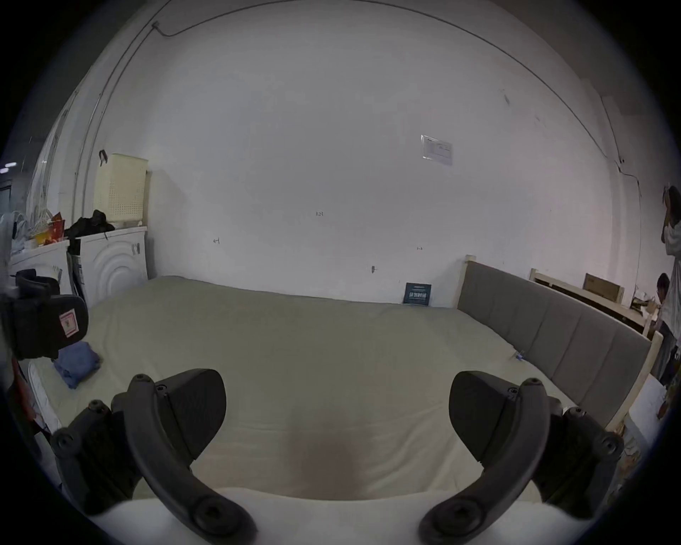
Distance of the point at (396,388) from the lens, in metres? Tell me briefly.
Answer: The camera is separated from the point at (396,388) by 0.473 m.
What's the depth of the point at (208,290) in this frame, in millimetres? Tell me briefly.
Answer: From the lens, the point at (208,290) is about 986 mm away.
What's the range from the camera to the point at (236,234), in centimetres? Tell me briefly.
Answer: Relative to the camera, the point at (236,234) sits at a depth of 108.7 cm.
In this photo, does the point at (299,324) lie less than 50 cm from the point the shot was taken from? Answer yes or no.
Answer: No.
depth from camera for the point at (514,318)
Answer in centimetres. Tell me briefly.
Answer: Seen from the camera, the point at (514,318) lies at a depth of 64.3 cm.
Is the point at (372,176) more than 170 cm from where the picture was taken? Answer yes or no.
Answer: No.
